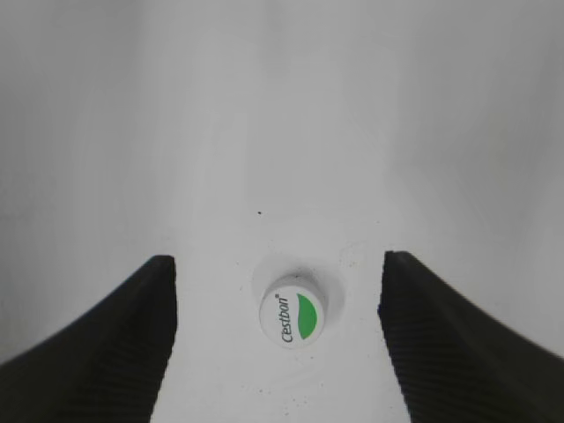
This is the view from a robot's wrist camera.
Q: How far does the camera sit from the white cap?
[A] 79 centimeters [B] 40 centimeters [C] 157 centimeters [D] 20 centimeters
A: [D]
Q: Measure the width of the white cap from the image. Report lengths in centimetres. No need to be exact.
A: 3 centimeters
